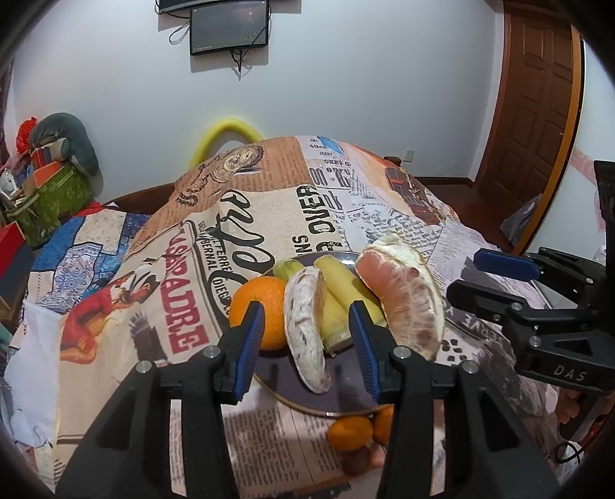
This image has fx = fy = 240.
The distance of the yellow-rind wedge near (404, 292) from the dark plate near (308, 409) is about 4.7 inches.
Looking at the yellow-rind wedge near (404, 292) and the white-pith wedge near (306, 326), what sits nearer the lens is the white-pith wedge.
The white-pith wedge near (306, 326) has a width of 1.0 inches.
